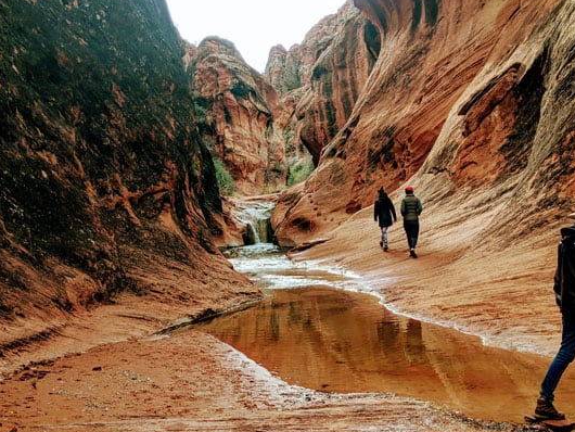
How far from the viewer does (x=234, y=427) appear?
3.20m

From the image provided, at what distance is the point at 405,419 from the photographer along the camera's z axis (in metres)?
3.24

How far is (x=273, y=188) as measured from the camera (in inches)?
2568

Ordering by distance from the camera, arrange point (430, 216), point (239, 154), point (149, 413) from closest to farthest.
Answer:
point (149, 413)
point (430, 216)
point (239, 154)

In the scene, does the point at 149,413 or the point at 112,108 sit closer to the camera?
the point at 149,413

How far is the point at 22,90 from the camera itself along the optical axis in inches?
320

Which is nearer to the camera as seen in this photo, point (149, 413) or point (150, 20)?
point (149, 413)

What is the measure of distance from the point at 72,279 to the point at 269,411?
15.7 feet

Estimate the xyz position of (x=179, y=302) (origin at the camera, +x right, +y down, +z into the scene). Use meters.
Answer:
(-2.15, 1.73, 8.90)

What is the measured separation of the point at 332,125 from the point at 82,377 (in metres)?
40.5

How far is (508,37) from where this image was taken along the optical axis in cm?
1918

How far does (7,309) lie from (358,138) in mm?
24768

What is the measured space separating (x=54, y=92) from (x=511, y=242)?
9.64 metres

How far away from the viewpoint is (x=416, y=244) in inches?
521

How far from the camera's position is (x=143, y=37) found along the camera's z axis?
43.0 ft

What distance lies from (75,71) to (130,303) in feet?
17.5

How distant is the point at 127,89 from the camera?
11.6 metres

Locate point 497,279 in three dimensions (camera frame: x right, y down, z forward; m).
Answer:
(3.78, 1.15, 7.98)

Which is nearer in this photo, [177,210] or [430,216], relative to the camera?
[177,210]

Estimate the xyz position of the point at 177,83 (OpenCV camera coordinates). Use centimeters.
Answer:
(-347, -417, 1455)

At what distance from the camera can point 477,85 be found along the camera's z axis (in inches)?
707

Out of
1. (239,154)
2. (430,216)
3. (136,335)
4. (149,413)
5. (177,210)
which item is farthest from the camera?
(239,154)

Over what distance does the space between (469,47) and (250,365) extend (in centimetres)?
2140
